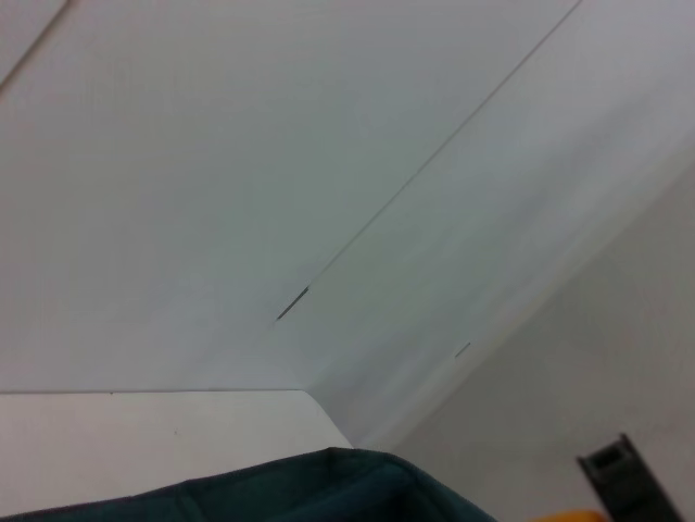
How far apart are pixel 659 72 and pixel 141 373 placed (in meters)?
0.706

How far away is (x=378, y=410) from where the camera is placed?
1245mm

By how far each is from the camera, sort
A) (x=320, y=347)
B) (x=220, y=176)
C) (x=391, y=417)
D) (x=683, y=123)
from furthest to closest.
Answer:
(x=391, y=417), (x=683, y=123), (x=320, y=347), (x=220, y=176)

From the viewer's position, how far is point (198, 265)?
48.7 centimetres

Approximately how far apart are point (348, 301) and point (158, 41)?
0.446m

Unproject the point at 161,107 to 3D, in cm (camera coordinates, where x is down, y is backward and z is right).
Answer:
(-8.3, -35.2, -9.5)

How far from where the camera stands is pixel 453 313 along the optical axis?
1.065m

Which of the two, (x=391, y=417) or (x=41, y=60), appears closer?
(x=41, y=60)

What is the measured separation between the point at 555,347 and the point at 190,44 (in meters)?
1.385

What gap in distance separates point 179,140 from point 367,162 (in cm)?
18.9

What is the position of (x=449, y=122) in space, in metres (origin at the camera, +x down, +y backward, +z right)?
(-0.121, -0.566, 0.093)

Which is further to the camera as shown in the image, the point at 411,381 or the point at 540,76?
the point at 411,381

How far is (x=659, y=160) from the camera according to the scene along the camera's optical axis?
1.199m

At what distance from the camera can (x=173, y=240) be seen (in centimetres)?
44.5

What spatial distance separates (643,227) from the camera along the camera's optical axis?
1.514 meters

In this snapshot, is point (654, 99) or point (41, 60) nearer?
point (41, 60)

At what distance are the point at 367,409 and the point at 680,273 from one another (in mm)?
801

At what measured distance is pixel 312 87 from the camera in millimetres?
418

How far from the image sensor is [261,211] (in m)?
0.485

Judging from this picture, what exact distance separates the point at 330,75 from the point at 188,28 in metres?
0.116

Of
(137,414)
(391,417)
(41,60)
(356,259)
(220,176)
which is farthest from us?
(391,417)

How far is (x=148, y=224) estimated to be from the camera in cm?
41.6

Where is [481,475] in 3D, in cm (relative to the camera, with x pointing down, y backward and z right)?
(50.3, -158.2, 33.5)
